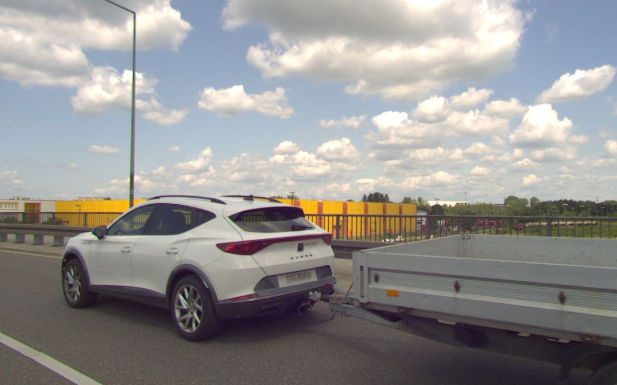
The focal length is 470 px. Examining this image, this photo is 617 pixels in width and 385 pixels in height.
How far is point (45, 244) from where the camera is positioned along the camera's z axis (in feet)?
54.7

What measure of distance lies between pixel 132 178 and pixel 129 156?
0.81 meters

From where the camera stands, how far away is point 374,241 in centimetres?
436

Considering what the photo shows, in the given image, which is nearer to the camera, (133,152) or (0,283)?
(0,283)

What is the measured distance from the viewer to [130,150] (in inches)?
716

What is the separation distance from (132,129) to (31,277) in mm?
9410

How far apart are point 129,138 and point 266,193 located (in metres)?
14.5

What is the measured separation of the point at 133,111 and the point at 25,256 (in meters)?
6.73

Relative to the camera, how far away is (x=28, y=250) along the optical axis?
15.0m

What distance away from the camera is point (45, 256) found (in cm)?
1373

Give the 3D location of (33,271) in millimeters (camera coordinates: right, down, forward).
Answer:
(-5994, 1686, 10691)

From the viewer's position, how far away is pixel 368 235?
441cm

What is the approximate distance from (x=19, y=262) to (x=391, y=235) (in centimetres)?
1145

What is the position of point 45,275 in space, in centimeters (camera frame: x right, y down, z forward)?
(-540, 166, 1004)

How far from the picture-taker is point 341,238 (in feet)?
13.8

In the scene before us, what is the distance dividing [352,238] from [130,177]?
15.5m

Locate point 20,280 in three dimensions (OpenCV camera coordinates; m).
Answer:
(-5.47, 1.64, 9.33)

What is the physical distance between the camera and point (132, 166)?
1816cm

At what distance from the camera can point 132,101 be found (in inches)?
719
